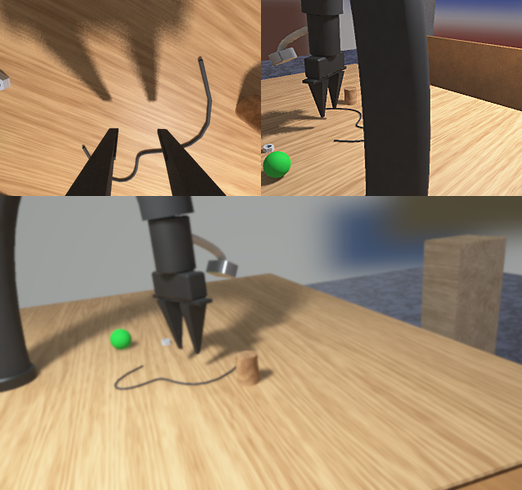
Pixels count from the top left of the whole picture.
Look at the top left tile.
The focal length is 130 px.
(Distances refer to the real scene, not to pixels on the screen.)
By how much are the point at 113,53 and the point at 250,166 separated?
0.247 metres

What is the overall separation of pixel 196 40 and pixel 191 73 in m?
0.030

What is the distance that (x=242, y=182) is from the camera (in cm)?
21.7

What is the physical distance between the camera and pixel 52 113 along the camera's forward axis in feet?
0.502

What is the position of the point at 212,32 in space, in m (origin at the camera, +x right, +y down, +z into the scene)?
(0.071, -0.057, 0.117)

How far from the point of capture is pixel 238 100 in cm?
14.9

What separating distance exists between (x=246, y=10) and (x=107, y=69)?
126 millimetres

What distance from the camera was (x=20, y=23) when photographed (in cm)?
11.1

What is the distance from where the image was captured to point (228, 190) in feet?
0.747

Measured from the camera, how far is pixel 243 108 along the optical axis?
0.144 metres

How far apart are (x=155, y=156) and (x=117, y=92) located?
109 millimetres

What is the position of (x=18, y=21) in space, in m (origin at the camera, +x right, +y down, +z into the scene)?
(-0.095, -0.065, 0.110)

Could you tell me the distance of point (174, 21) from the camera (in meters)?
0.112

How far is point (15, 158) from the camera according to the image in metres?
0.186

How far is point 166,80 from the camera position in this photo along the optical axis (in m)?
0.137

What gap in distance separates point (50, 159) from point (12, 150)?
0.050 m

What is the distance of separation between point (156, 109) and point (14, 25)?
15.4 cm

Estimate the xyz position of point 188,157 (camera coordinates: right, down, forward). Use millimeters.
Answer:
(40, 41, 96)
